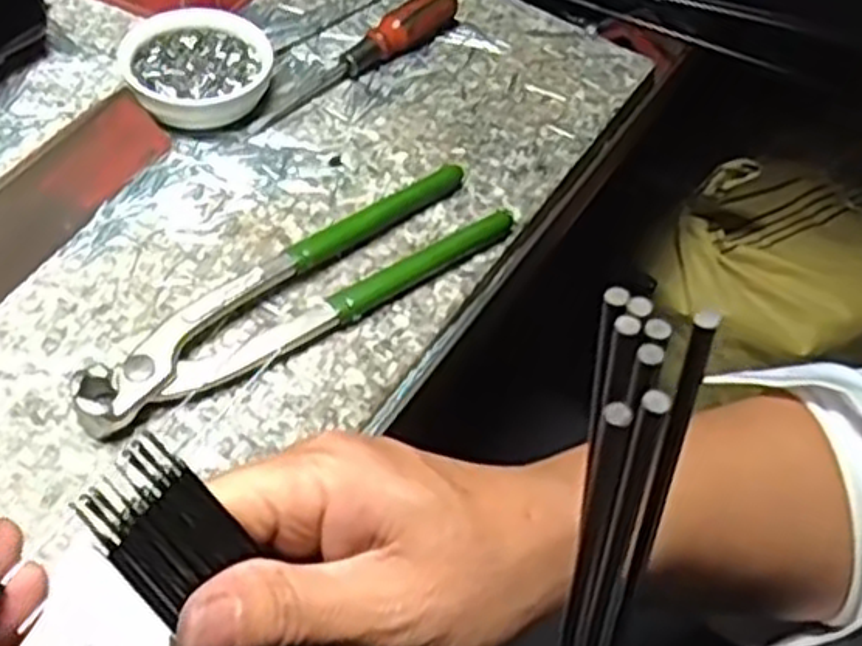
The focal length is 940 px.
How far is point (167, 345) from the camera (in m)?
0.384
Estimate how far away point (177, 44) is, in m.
0.452
